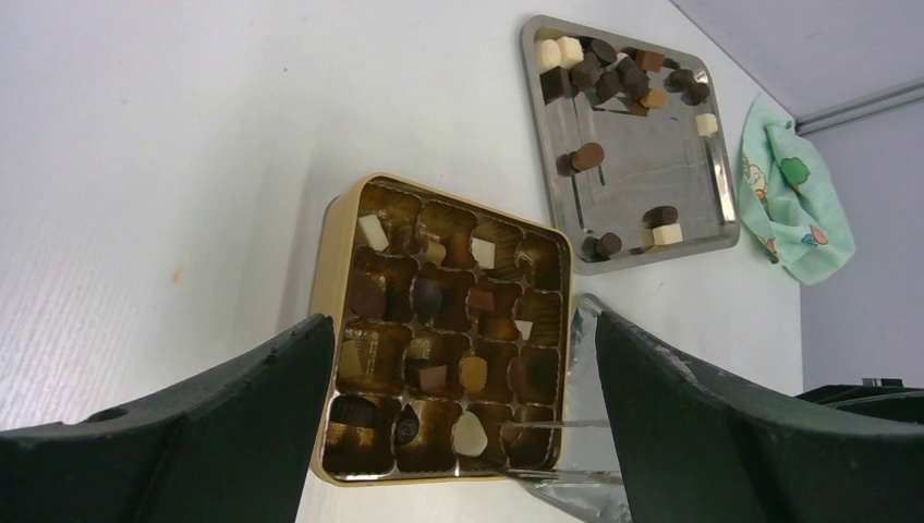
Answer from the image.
Report the depth value at the cream-white cube at (665,234).
(a) 20.5 in
(b) 13.5 in
=> a
What lateral offset do the fingertips have to make up to be aligned with the cream-white cube at (665,234)?
(a) left: 8.7 in
(b) right: 8.7 in
=> b
